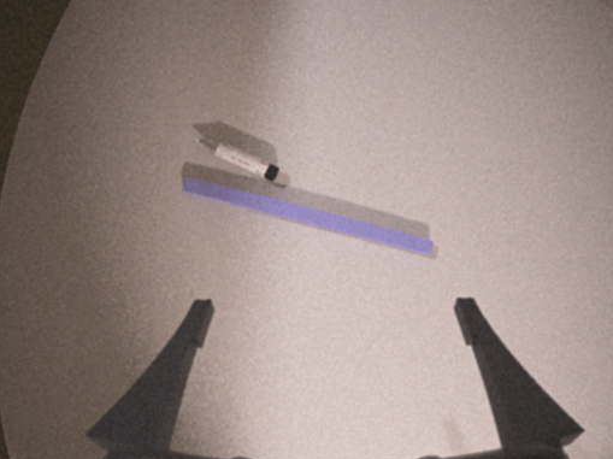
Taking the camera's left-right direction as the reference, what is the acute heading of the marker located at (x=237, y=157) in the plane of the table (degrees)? 26
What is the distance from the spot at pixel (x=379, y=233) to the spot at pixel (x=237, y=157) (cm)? 14.3
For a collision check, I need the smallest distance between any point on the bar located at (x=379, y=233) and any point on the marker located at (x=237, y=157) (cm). 1.5
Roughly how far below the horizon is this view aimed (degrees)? 81
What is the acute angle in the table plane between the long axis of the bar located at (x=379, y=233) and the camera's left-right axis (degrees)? 14
